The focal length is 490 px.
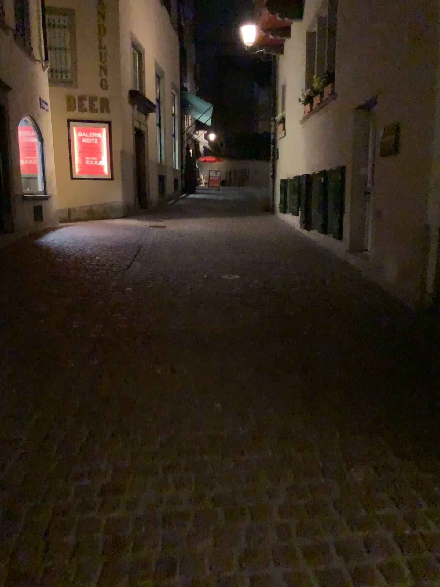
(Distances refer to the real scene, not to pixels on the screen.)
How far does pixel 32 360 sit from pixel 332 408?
203 cm

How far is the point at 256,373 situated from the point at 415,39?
10.5ft

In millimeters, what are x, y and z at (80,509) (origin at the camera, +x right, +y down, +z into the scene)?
(-547, 874, 1911)

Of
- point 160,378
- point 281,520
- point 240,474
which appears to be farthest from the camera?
point 160,378

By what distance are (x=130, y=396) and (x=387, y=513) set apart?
60.5 inches

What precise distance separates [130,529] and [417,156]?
391cm

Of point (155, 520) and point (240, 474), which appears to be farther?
point (240, 474)

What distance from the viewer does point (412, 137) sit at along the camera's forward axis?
4363 millimetres

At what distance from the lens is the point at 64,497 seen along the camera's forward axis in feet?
6.49

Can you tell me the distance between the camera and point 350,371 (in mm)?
3086

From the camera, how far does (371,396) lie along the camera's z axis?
2738mm

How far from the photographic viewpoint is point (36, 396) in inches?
111

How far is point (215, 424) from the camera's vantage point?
8.17 ft

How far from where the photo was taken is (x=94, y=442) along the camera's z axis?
7.75 feet

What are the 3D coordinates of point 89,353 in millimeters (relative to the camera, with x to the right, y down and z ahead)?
(-932, 475, 3488)

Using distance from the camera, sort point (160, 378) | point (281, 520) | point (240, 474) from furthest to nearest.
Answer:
point (160, 378)
point (240, 474)
point (281, 520)

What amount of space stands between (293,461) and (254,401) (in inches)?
23.7

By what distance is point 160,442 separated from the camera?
2.34 metres

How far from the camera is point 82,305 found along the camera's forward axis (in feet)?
15.1

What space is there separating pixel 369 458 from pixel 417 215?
2.92m

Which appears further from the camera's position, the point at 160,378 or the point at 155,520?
the point at 160,378

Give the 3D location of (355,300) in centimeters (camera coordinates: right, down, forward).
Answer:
(129, 13, 459)
